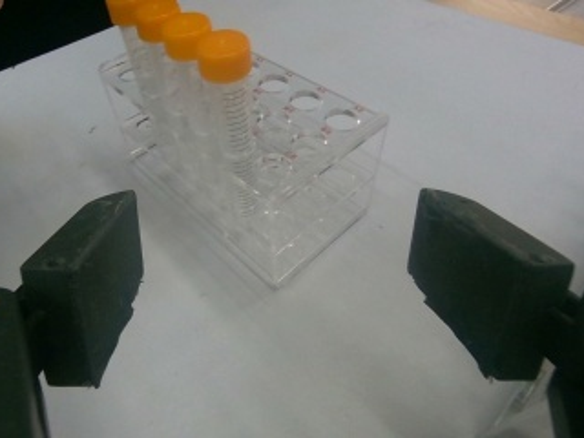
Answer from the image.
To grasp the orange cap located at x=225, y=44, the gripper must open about 0.020 m.
